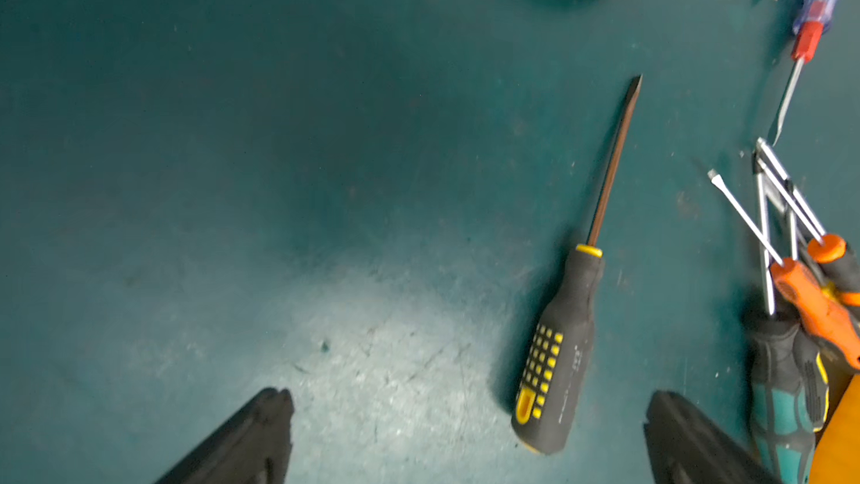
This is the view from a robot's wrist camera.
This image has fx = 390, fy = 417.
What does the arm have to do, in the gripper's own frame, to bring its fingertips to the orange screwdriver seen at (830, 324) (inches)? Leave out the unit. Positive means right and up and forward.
9, -3, 5
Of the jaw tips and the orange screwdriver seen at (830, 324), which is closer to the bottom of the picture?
the jaw tips
